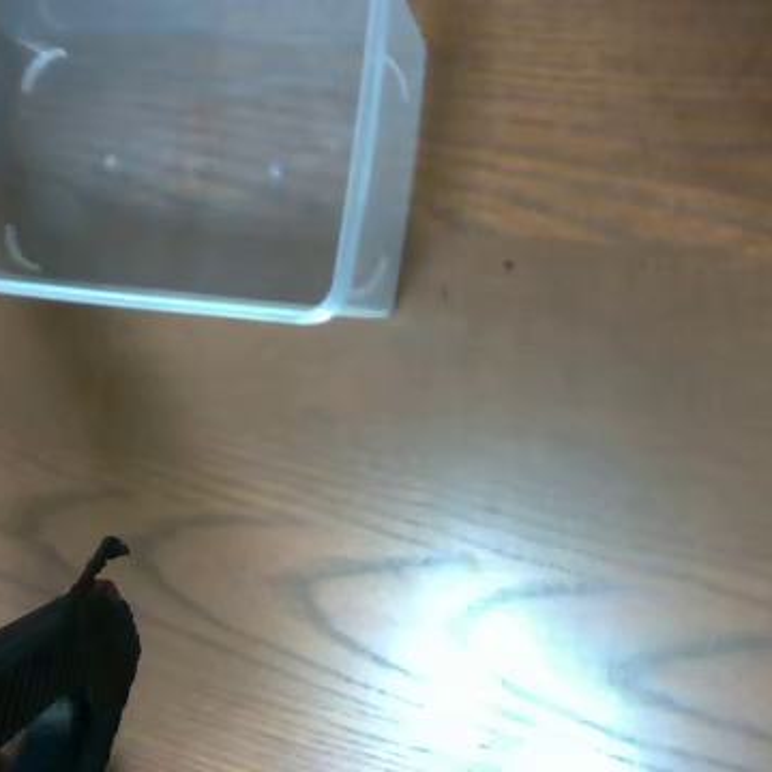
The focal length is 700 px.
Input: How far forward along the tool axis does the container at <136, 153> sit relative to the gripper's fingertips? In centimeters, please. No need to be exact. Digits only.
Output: 39
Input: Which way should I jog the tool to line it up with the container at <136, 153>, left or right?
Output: left
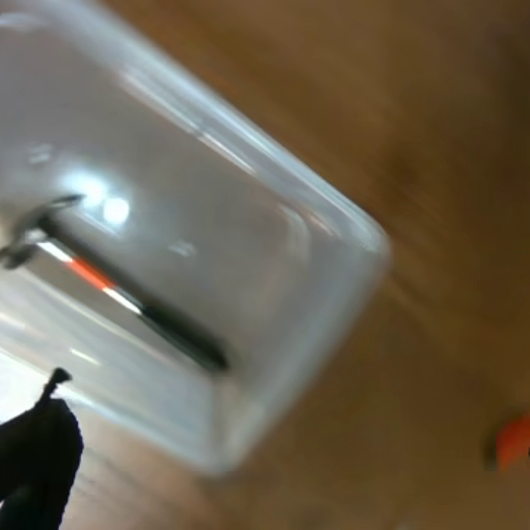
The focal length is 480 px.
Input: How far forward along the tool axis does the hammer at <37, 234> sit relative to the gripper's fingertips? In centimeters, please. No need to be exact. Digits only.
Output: 25
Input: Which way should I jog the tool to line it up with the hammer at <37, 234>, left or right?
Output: left
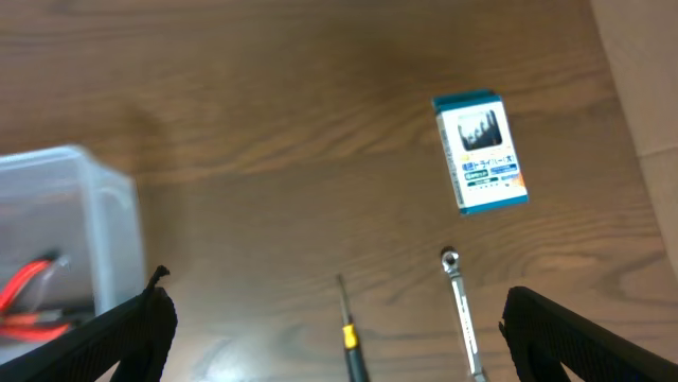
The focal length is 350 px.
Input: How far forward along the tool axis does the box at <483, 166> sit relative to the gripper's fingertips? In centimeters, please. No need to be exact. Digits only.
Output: 30
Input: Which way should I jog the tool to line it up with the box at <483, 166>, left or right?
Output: right
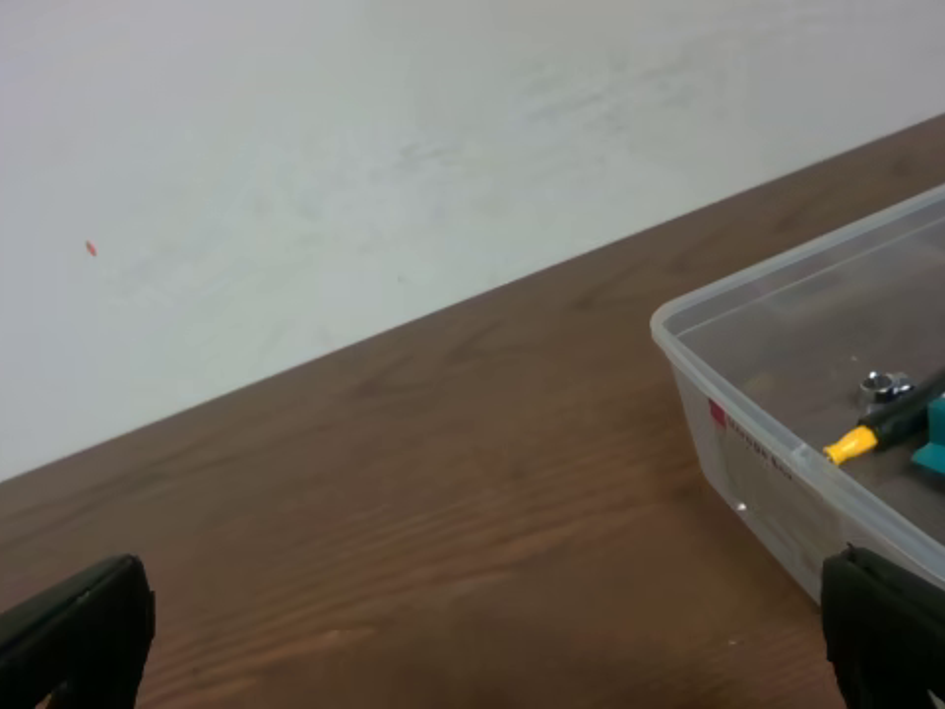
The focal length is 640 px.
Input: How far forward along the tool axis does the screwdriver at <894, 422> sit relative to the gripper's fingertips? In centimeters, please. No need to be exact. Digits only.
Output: 19
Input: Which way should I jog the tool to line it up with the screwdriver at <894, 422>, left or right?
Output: right
